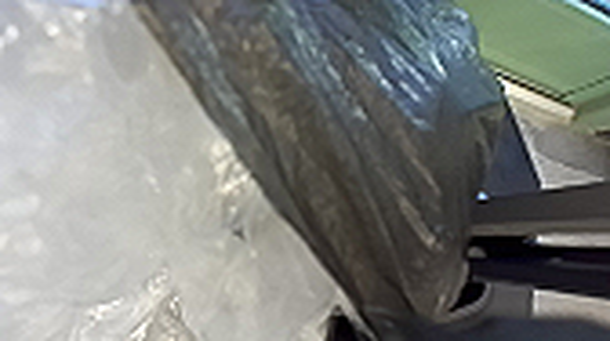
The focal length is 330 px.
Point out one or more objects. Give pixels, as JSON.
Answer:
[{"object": "trash bag", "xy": [335, 154]}]

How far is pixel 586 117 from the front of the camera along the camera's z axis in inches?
45.33

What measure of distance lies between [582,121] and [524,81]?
29.2cm

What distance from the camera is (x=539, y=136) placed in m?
1.120

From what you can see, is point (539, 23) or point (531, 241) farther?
point (539, 23)

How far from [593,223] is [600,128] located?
1.344 meters

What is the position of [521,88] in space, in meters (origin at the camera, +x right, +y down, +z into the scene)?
(0.738, -0.281, 1.123)

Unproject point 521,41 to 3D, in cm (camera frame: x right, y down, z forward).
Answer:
(61.8, -37.0, 94.1)

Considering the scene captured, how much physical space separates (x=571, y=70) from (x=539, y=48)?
0.157 metres

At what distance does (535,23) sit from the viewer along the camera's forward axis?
878 millimetres

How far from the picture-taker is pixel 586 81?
3.418 ft

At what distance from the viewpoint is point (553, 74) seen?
103.8 centimetres

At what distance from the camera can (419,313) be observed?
0.435 feet

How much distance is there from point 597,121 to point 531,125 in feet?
0.851

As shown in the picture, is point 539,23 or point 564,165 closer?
point 539,23

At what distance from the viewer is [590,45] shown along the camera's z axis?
2.977 feet

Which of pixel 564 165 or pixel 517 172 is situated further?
pixel 564 165

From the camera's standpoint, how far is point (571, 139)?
1.169 meters
